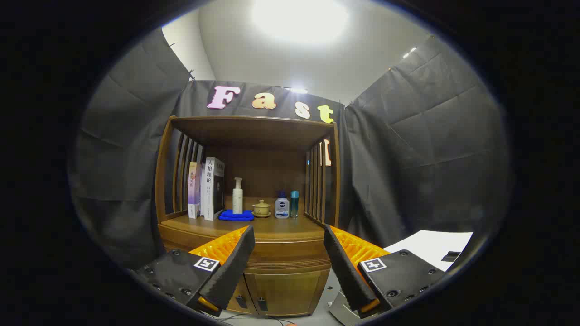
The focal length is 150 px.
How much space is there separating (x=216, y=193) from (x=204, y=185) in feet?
0.20

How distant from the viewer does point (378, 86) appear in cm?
104.8

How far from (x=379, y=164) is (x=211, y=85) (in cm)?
178.6

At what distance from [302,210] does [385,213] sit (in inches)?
24.23

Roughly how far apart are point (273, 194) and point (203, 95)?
127.5cm

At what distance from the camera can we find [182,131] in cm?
42.9

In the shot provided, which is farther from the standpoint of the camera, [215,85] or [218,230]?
[215,85]

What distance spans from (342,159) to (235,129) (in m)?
1.03

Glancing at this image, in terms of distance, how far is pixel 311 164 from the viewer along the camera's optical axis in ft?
2.11

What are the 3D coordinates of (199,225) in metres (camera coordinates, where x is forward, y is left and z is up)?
(0.380, 0.308, -0.211)

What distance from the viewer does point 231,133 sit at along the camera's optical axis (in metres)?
0.51

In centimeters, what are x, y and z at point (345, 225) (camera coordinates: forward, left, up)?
(113.0, -44.4, -55.6)

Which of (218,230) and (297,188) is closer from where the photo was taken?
(218,230)

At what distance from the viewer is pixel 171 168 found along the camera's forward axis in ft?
2.46

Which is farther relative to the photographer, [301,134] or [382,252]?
[301,134]

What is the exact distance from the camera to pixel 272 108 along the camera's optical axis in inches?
55.52

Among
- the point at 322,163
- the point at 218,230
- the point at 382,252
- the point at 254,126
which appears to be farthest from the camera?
the point at 322,163

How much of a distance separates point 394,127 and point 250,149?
39.95 inches

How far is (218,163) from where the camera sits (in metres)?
0.54

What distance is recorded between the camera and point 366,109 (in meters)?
1.25

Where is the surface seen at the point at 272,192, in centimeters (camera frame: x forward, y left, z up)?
(70.5, 10.8, -12.9)

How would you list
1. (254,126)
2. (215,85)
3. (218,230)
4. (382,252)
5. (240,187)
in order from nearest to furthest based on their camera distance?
(382,252), (218,230), (254,126), (240,187), (215,85)

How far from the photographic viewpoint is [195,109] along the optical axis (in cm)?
98.6
